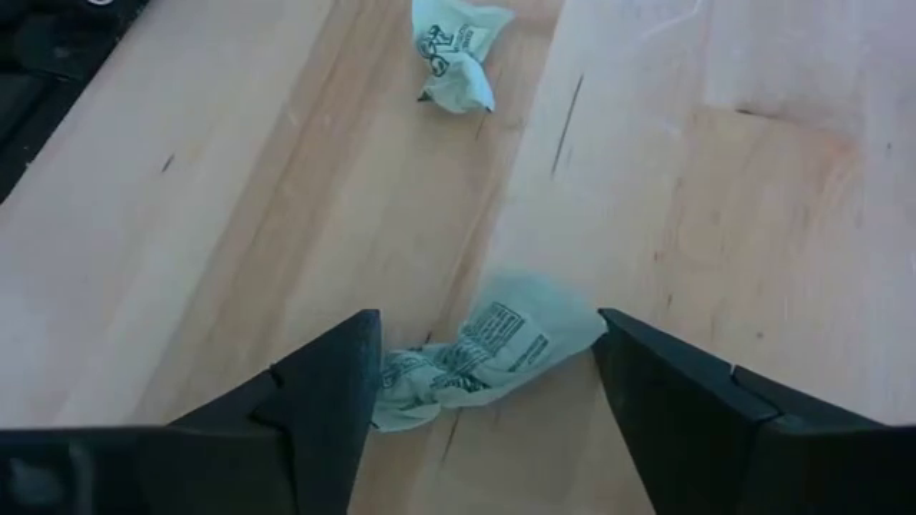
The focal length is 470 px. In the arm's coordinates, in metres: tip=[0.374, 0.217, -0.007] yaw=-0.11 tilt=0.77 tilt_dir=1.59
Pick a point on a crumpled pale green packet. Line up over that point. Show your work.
Crumpled pale green packet: at (480, 362)
Going straight down, the gripper lands at: (500, 333)
Offset right in the picture ≈ -0.004 m
Offset up in the picture ≈ -0.008 m
Picture right, in the arm's axes = (cos(yaw), sin(yaw)) = (cos(-0.11), sin(-0.11)) = (0.994, -0.110)
Picture up, in the arm's axes = (-sin(yaw), cos(yaw)) = (0.110, 0.994)
Move = offset right × picture right + offset up × picture up = -0.004 × (0.994, -0.110) + (-0.008) × (0.110, 0.994) = (-0.005, -0.008) m
Goal = tip + move = (0.374, 0.217) + (-0.005, -0.008) = (0.369, 0.209) m
Length of the move = √((-0.005)² + (-0.008)²) = 0.009 m
Lined up before moving (within 0.02 m)? 0.009 < 0.02, so yes
